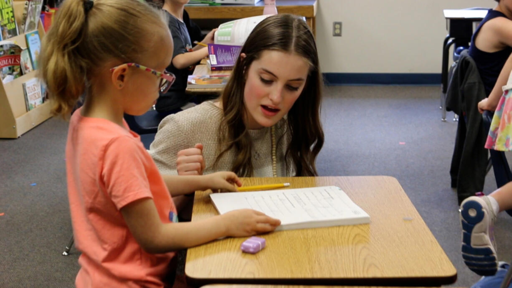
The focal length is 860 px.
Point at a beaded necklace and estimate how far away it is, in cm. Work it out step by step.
Position in the image: (273, 152)
Opposite edges: (272, 126), (275, 176)
Apparent span = √((275 − 272)² + (176 − 126)²) = 50 px
Actual span ≈ 12.4 cm
Depth = focal length × actual span ÷ apparent span = 860 × 12.4 ÷ 50 = 213.3 cm
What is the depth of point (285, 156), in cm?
212.1
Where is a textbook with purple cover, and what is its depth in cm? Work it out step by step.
Position in the image: (222, 56)
Opposite edges: (206, 61), (241, 49)
Apparent span = √((241 − 206)² + (61 − 49)²) = 37 px
Actual span ≈ 12.9 cm
Depth = focal length × actual span ÷ apparent span = 860 × 12.9 ÷ 37 = 299.8 cm
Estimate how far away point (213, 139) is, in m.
2.053
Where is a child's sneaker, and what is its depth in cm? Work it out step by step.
Position in the image: (478, 236)
Opposite edges: (474, 196), (483, 274)
Apparent span = √((483 − 474)² + (274 − 196)²) = 79 px
Actual span ≈ 19.6 cm
Depth = focal length × actual span ÷ apparent span = 860 × 19.6 ÷ 79 = 213.4 cm
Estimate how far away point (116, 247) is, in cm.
156.3
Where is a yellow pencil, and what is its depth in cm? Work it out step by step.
Position in the image: (262, 187)
Opposite edges: (237, 188), (289, 185)
Apparent span = √((289 − 237)² + (188 − 185)²) = 52 px
Actual span ≈ 11.0 cm
Depth = focal length × actual span ÷ apparent span = 860 × 11.0 ÷ 52 = 181.9 cm
